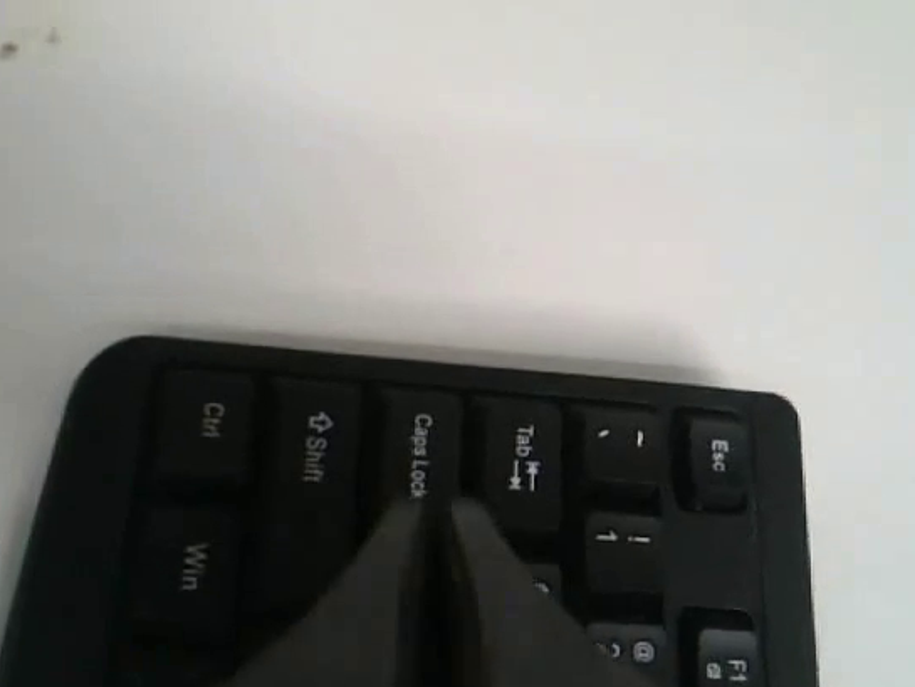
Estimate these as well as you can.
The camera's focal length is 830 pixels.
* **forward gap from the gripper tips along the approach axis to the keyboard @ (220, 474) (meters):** 0.027
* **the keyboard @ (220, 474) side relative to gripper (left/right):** left
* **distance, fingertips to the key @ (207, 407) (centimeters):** 5.4
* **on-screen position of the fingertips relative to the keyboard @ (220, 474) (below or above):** below
